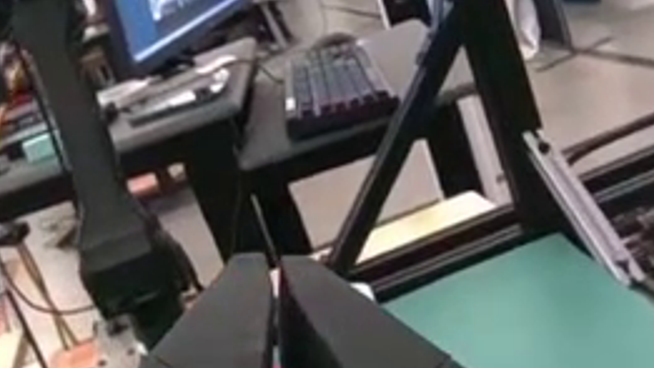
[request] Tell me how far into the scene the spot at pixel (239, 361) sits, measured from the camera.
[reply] 0.074 m
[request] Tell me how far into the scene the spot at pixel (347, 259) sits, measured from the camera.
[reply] 0.744 m
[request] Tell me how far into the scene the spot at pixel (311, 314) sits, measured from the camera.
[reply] 0.088 m
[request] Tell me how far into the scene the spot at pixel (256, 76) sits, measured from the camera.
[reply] 1.491 m
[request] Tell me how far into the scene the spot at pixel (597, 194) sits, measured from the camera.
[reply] 0.787 m
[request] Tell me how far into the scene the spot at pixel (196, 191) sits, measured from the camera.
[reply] 1.152 m
